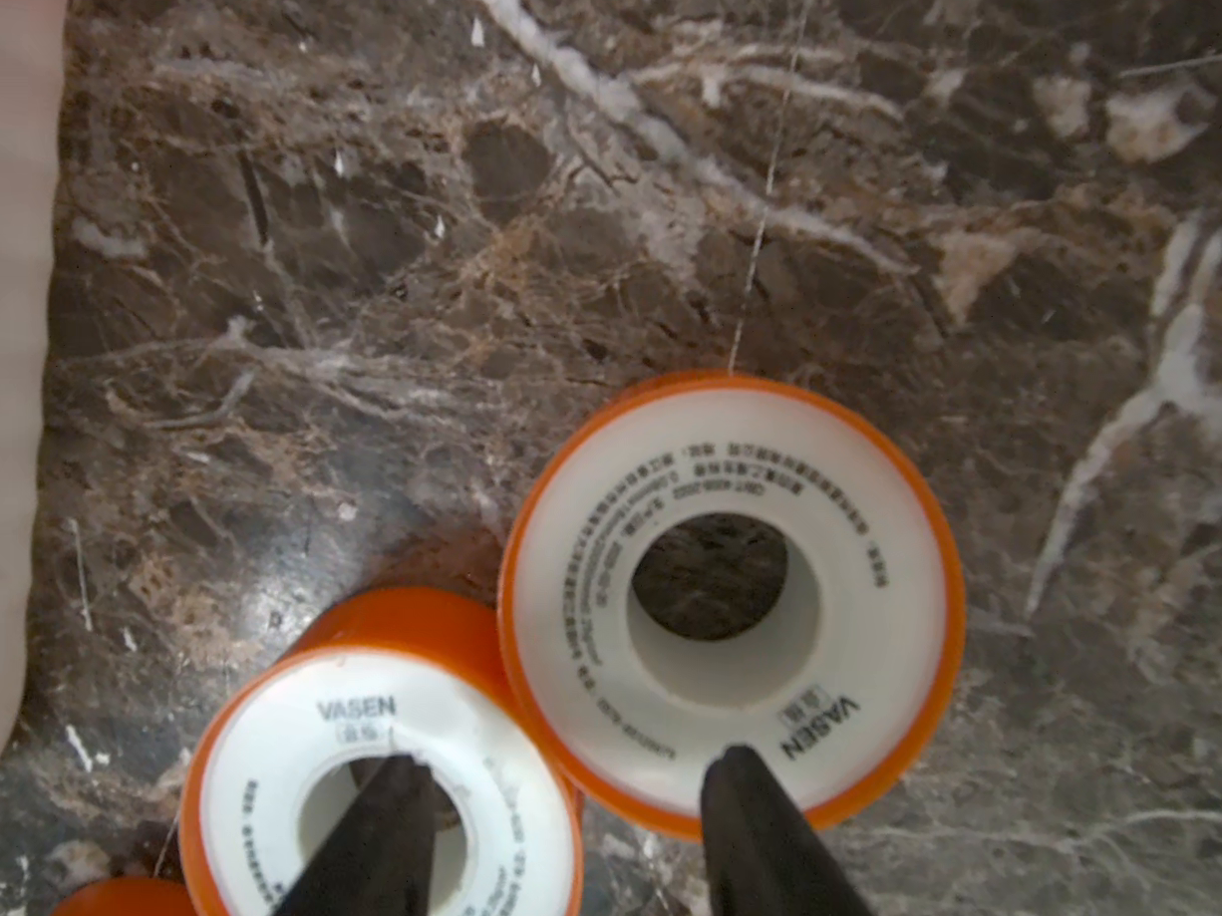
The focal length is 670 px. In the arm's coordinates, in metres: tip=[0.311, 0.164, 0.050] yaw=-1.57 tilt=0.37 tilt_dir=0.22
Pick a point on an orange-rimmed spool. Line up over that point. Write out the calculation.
Orange-rimmed spool: at (832, 684)
Going straight down, the gripper lands at: (580, 710)
Gap right in the image ~ 0.042 m
Gap up in the image ~ 0.006 m
Image right, in the arm's axes = (cos(yaw), sin(yaw)) = (cos(-1.57), sin(-1.57)) = (0.001, -1.000)
Image up, in the arm's axes = (-sin(yaw), cos(yaw)) = (1.000, 0.001)
Move = gap right * image right + gap up * image up = 0.042 * (0.001, -1.000) + 0.006 * (1.000, 0.001) = (0.006, -0.042) m
Goal = tip + move = (0.311, 0.164) + (0.006, -0.042) = (0.317, 0.122) m
Length of the move = sqrt(0.006**2 + (-0.042)**2) = 0.042 m
Lined up to begin with (within 0.02 m)? 0.042 >= 0.02, so no
